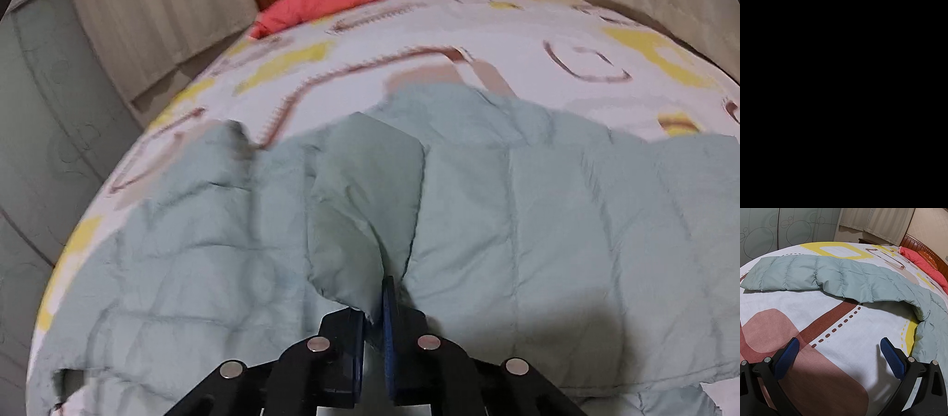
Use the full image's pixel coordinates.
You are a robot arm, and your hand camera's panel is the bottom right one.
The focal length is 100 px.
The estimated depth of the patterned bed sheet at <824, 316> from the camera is 12.6 cm.
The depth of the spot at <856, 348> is 11.0 cm.
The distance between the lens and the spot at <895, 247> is 111.4 cm.
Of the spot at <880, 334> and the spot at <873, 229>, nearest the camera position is the spot at <880, 334>.
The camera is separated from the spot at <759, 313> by 10.2 cm.
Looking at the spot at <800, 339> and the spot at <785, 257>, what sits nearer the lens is the spot at <800, 339>.
